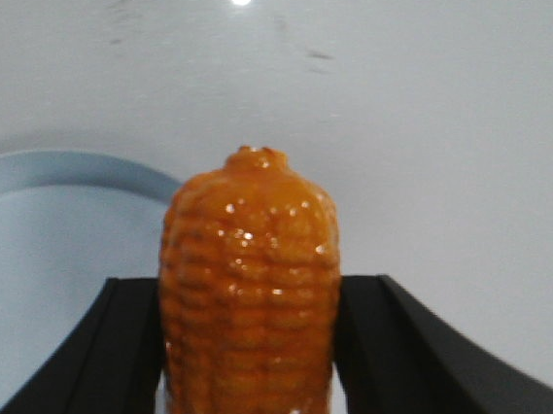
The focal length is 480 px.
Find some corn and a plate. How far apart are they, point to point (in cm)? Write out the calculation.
Corn: at (250, 272), depth ~ 9.3 cm
Plate: at (32, 226), depth ~ 19.7 cm
Gap across the image ~ 8.7 cm
Depth gap = 19.7 - 9.3 = 10.4 cm
Straight-line distance = sqrt(gap across the image**2 + depth gap**2) = sqrt(8.7**2 + 10.4**2) = 13.6 cm
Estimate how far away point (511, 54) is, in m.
0.22
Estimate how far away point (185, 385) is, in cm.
9.8
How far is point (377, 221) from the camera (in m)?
0.21
